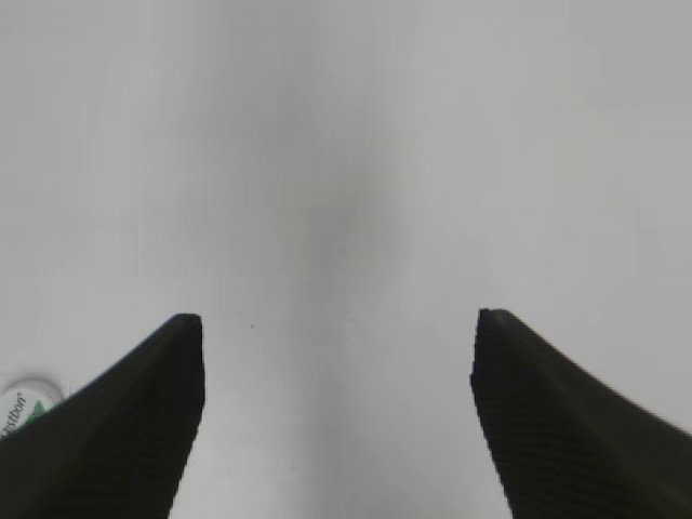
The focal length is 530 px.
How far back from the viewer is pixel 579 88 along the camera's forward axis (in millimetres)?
334

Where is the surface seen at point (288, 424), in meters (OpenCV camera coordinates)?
(-0.034, 0.106, 0.304)

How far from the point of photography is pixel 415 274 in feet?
1.038

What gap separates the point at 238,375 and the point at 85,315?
87 mm

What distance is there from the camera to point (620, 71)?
13.38 inches

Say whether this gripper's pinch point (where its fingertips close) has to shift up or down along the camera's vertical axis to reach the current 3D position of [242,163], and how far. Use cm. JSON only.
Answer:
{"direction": "up", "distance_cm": 6.8}

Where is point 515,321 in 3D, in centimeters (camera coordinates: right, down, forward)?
(3.4, 1.7, 11.0)

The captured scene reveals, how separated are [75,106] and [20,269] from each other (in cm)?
8.9

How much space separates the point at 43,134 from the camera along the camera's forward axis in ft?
0.910

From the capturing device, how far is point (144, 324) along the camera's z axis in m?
0.289

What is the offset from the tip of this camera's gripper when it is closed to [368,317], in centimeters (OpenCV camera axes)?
(1.3, 2.0, 19.1)

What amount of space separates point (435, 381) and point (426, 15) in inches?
8.57

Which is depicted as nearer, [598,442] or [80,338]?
[598,442]

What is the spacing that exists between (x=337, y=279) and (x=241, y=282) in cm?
5.5

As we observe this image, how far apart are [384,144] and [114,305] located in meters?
0.175

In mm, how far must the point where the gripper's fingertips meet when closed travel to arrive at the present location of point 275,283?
184

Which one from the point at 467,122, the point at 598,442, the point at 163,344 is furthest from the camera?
the point at 467,122

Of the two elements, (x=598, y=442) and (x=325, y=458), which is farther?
(x=325, y=458)

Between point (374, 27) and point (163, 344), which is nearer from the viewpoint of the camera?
point (163, 344)

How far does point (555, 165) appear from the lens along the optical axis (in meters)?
0.332

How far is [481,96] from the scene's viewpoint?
0.322 metres

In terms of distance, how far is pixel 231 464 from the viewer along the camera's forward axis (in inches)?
11.79

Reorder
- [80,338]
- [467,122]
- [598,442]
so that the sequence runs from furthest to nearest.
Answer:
1. [467,122]
2. [80,338]
3. [598,442]

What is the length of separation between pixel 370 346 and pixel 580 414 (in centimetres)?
23.8

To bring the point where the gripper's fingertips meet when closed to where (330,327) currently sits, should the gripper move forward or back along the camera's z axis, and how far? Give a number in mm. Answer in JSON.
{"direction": "forward", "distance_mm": 186}

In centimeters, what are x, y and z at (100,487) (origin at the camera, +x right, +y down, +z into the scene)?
(-3.3, 3.3, 7.2)

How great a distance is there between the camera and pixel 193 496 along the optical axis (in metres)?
0.296
